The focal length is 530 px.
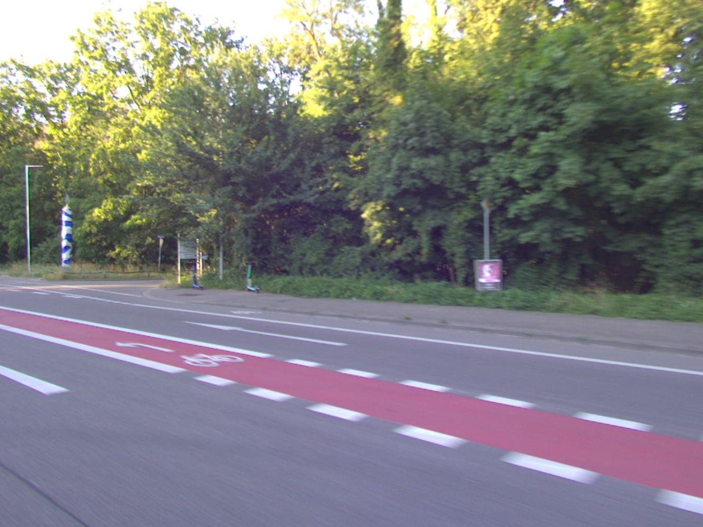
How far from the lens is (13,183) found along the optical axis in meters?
44.3

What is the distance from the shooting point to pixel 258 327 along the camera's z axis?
1191 cm

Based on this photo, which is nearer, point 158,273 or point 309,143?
point 309,143

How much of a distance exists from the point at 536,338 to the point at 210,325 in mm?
6923

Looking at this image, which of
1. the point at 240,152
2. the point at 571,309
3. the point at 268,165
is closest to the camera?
the point at 571,309

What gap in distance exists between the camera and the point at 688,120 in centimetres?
1314

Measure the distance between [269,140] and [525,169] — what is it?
38.5 feet

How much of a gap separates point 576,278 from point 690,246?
2.97 metres

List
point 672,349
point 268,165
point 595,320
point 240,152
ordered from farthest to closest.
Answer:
point 268,165 > point 240,152 > point 595,320 > point 672,349

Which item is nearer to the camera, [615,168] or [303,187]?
[615,168]

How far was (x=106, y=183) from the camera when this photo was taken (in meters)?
38.8

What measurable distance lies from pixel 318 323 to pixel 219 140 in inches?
424

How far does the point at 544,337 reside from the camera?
10954mm

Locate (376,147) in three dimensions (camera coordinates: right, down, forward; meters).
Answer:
(0.96, -4.37, 20.66)

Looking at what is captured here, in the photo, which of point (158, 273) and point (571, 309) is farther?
point (158, 273)

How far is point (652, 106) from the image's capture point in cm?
1253

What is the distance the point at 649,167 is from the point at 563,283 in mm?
4207

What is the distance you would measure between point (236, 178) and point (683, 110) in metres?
14.7

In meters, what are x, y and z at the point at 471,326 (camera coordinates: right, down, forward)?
(2.63, 1.33, 11.91)

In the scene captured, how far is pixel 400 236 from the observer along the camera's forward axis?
61.2 feet

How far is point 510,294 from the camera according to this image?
14973 millimetres

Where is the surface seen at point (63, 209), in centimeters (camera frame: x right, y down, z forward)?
(-2508, -457, 4499)

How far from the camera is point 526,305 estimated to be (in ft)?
47.5
